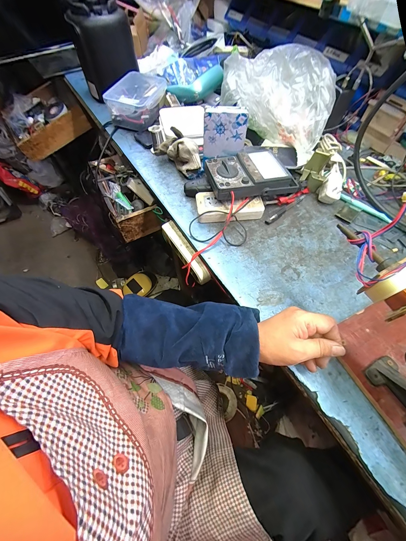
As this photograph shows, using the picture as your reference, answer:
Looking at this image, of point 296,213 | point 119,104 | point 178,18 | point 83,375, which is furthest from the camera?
point 178,18

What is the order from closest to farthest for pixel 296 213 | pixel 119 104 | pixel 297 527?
pixel 297 527 < pixel 296 213 < pixel 119 104

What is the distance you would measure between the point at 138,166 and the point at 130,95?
272 millimetres

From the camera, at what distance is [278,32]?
0.732m

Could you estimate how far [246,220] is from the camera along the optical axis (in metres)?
0.508

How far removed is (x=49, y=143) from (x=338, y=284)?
1.269 metres

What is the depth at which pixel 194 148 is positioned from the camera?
54.9 centimetres

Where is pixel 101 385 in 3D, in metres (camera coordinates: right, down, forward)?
(-0.122, 0.138, 0.263)

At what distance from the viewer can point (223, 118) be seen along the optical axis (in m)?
0.475

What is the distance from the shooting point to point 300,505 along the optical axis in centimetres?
32.6

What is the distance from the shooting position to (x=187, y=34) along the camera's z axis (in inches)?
33.94

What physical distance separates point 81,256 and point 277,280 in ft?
4.729

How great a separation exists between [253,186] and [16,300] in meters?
0.432

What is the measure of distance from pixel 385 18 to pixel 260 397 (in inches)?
48.63

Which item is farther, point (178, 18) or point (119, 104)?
point (178, 18)

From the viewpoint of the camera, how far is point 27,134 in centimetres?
96.7

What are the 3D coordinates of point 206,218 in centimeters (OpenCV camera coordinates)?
(0.8, -11.6, 49.0)

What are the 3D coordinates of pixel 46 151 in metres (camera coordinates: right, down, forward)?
(-0.708, -0.541, 0.992)

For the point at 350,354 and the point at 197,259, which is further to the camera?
the point at 197,259

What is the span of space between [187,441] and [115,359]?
23.8cm

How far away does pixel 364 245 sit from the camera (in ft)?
0.880

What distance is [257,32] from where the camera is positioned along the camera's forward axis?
0.780 metres
